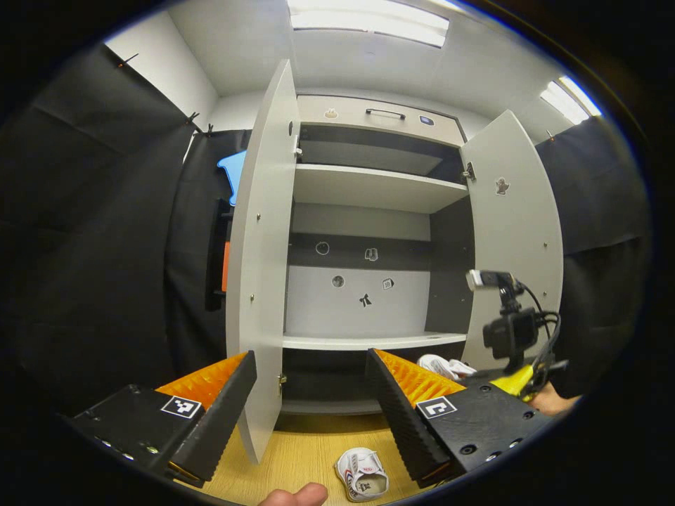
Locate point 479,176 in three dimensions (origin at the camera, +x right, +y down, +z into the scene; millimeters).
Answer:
(365, -219, 456)

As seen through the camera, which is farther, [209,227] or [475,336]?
[209,227]

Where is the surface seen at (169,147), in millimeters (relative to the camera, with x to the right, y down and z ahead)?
(-690, -513, 649)

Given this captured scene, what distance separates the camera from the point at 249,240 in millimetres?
202

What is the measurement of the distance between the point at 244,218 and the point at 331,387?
0.592 m

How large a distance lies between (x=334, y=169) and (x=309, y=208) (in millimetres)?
251

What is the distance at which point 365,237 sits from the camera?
732mm

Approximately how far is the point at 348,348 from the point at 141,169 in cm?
95.2

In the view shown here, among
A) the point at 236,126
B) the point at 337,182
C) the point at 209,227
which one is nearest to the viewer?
the point at 337,182

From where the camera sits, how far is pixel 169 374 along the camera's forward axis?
0.596 m

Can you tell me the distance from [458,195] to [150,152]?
3.574 ft

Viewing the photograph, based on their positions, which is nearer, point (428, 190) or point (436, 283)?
point (428, 190)

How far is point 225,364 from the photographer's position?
0.114m

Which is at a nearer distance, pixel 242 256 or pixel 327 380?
pixel 242 256

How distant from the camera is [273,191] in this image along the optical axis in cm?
29.1

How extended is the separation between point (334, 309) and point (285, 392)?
33.4cm

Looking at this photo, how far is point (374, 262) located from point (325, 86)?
6.206 feet

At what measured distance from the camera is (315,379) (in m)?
0.584

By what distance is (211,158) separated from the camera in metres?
0.839

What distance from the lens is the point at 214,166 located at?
84.0cm

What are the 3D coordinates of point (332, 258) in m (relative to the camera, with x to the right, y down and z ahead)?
(-0.016, 0.022, 0.711)

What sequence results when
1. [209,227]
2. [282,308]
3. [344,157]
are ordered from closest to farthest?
[282,308] → [344,157] → [209,227]

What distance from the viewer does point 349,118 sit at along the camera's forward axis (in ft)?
1.604
